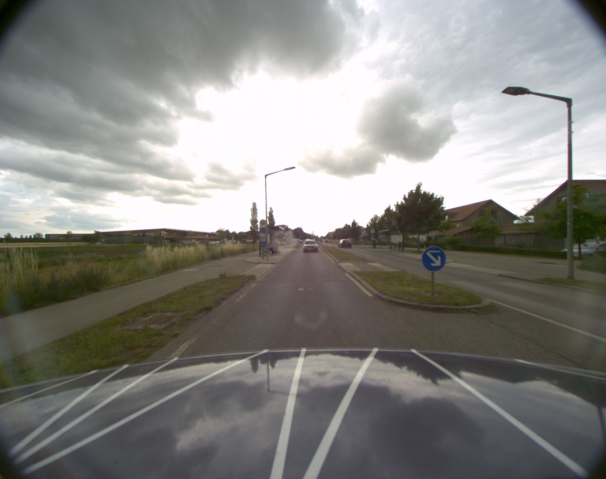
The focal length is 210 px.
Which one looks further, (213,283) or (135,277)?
(135,277)

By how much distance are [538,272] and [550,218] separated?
1039 cm

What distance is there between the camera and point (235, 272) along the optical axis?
35.1ft

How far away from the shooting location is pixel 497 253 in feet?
66.6

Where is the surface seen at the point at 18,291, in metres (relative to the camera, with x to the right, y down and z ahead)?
(-7.76, 1.36, 5.79)

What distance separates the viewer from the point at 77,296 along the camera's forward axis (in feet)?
21.3

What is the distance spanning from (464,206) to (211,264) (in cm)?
6185

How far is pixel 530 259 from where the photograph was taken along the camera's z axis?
50.4ft

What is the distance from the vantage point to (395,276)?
28.3 feet

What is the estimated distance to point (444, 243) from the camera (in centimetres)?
2576

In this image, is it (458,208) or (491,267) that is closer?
(491,267)

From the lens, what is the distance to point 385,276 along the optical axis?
8.62 metres

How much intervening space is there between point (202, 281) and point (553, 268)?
17.9 meters

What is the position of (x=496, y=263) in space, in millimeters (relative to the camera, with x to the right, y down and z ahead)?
(12221, 1337, 13528)

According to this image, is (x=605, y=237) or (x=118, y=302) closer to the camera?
(x=118, y=302)

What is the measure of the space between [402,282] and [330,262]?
753 centimetres

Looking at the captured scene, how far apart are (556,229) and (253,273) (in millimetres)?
21737

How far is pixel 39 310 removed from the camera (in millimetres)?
5551

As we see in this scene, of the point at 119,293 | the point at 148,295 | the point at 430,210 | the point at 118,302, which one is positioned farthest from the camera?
the point at 430,210

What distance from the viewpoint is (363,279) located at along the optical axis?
8.04 metres

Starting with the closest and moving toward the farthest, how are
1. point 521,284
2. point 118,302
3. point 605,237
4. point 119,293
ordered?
1. point 118,302
2. point 119,293
3. point 521,284
4. point 605,237

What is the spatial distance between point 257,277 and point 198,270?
447 cm

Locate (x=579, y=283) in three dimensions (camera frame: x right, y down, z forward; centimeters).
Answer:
(987, 148, 763)
